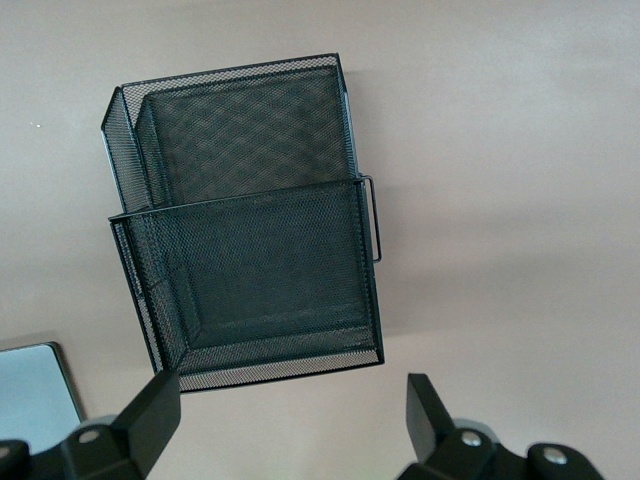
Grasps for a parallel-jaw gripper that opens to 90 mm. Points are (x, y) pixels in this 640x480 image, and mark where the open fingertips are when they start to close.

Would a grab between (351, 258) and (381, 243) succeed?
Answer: Yes

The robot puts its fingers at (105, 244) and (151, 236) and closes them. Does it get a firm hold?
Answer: No

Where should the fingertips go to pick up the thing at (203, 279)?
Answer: [[240, 183], [248, 225]]

